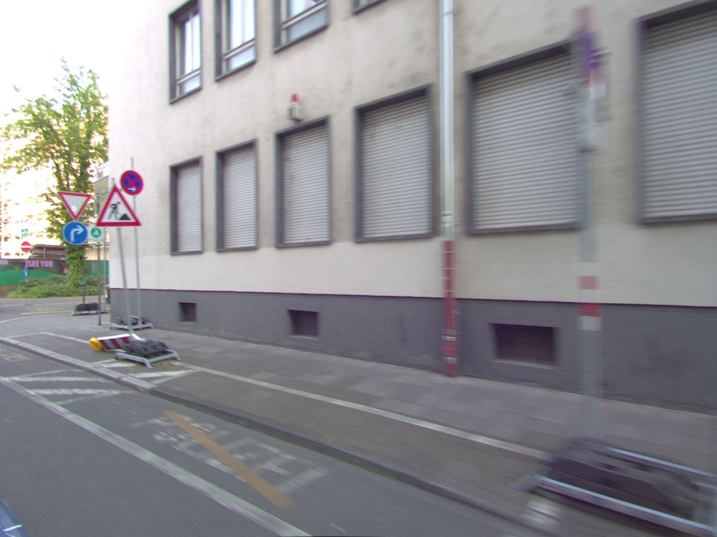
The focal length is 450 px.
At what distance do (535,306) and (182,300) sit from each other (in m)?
7.53

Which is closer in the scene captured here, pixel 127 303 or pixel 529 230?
pixel 529 230

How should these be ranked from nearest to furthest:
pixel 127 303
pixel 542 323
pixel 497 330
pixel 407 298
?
pixel 542 323 → pixel 497 330 → pixel 407 298 → pixel 127 303

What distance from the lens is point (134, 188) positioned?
1023cm

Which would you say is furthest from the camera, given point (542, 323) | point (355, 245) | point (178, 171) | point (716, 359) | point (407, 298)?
point (178, 171)

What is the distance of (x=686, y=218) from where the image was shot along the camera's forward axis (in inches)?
177

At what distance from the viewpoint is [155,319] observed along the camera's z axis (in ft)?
34.6

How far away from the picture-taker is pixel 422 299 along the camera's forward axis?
6157 mm

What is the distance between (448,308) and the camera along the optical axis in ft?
19.5

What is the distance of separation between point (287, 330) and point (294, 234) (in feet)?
5.43

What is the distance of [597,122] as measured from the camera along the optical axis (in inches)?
132

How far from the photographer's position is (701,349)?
4.40 metres

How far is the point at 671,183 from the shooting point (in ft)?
15.4

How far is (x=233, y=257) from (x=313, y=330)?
91.6 inches

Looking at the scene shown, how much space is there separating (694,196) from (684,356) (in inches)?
59.5

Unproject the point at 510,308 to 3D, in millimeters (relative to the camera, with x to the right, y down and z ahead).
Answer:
(1793, 461, 5432)

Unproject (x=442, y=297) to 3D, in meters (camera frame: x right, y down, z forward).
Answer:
(1.10, 0.37, 5.97)

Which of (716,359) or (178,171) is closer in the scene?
(716,359)

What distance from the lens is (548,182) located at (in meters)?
5.36

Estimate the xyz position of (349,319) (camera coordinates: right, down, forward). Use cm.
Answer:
(-15, 77, 696)

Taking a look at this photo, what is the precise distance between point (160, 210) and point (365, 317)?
6.40 meters

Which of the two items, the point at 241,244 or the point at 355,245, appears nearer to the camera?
the point at 355,245

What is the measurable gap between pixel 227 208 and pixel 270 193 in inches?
59.2
